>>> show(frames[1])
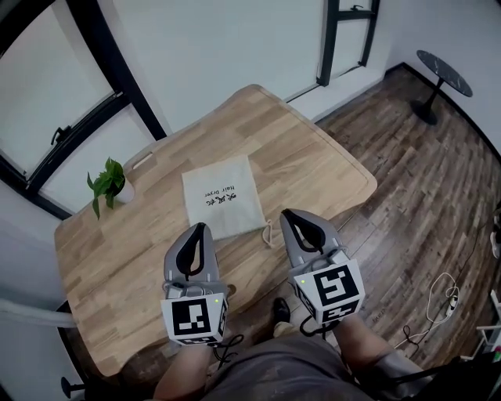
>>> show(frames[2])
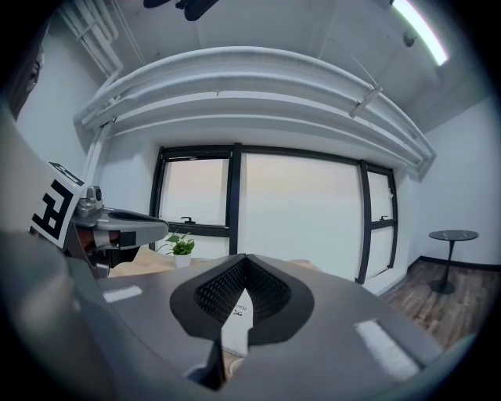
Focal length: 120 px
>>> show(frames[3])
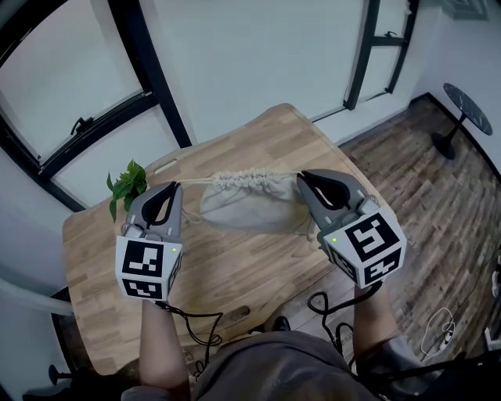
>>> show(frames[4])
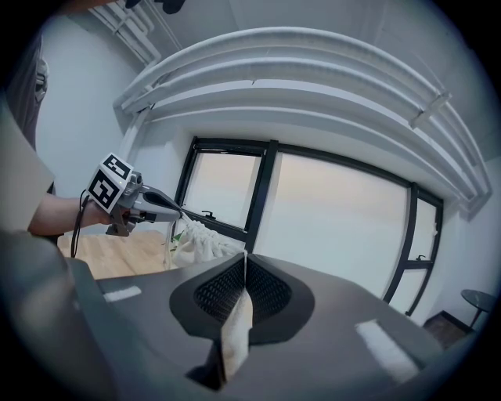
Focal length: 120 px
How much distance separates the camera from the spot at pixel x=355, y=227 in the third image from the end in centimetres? 118.2
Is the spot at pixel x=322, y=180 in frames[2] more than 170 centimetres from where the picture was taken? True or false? false
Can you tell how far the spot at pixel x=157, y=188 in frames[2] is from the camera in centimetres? 110.4
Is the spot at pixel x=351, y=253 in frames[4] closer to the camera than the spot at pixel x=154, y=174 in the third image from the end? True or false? true
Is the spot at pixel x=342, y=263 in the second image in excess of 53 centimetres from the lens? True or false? true
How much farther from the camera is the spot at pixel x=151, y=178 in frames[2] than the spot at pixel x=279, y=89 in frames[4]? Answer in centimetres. 39.0
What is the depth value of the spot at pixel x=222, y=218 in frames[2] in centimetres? 113.2
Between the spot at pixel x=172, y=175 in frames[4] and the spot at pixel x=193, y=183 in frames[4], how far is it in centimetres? 24.9
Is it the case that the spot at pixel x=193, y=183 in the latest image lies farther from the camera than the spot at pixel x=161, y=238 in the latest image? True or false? true
